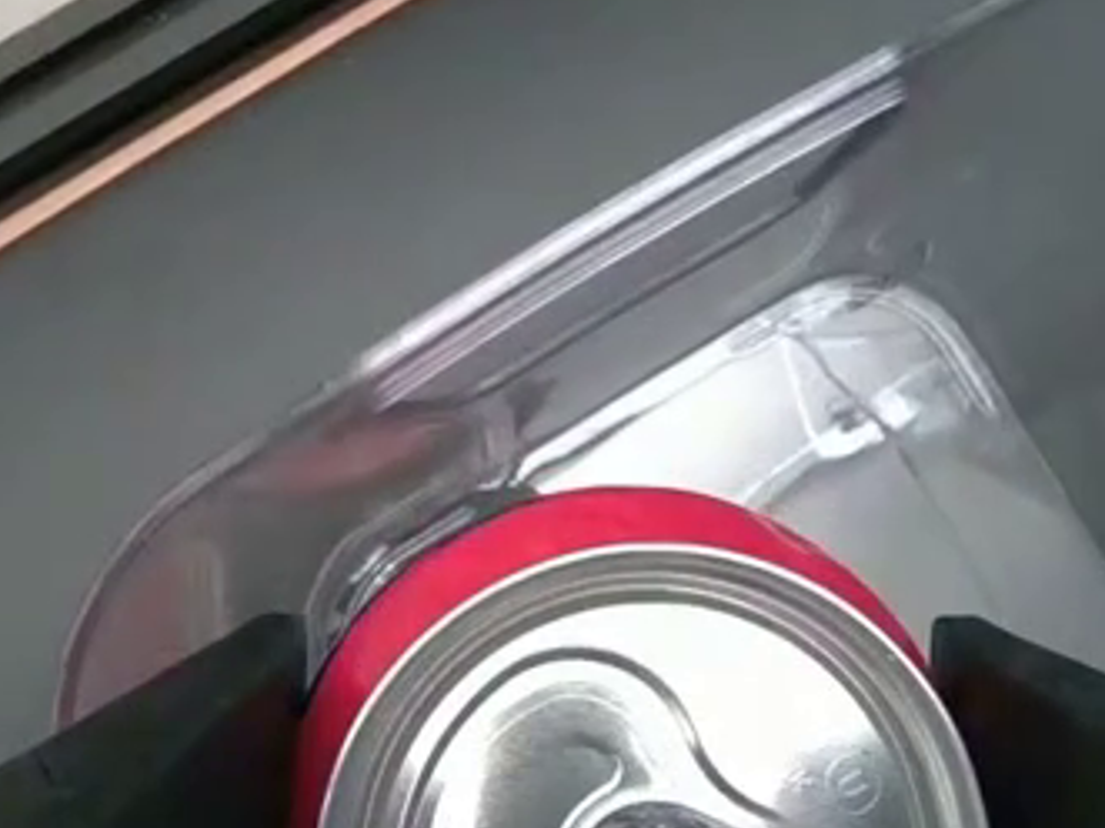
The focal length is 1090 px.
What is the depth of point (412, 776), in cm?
8.2
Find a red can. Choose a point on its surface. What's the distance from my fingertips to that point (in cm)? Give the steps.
Where the fingertips would meet: pixel (640, 668), depth ≈ 11.0 cm
Red can: pixel (625, 812), depth ≈ 8.2 cm
Forward = object depth - fingertip depth = 8.2 - 11.0 = -2.8 cm
Right of the fingertips ≈ -0.4 cm
Down from the fingertips ≈ 0.6 cm
Total distance = √(forward² + right² + down²) = √((-2.8)² + (-0.4)² + 0.6²) = 2.9 cm
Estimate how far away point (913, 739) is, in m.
0.083
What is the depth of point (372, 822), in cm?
8.1
